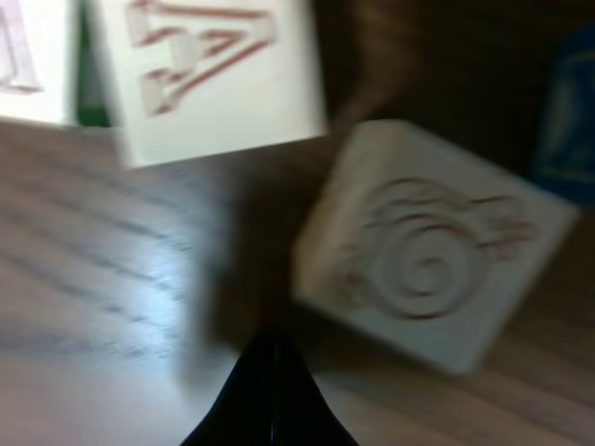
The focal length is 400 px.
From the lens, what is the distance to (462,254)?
6.3 centimetres

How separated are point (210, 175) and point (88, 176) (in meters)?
0.028

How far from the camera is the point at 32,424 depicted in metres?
0.102

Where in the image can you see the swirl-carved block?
(429, 248)

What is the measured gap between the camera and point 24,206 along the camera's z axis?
0.292 ft

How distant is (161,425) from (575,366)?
10.1cm

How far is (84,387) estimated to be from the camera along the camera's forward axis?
0.325 ft

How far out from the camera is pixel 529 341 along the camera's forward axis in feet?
0.316

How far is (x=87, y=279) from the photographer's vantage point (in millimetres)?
93

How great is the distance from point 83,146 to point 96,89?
1.26 inches

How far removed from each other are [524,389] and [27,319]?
12.2cm

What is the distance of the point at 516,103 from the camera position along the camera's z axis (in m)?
0.085

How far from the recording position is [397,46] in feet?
0.270

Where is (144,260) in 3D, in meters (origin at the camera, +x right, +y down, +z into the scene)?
(-0.036, 0.009, 0.092)

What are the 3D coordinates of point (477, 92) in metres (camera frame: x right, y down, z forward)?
(0.036, -0.027, 0.084)
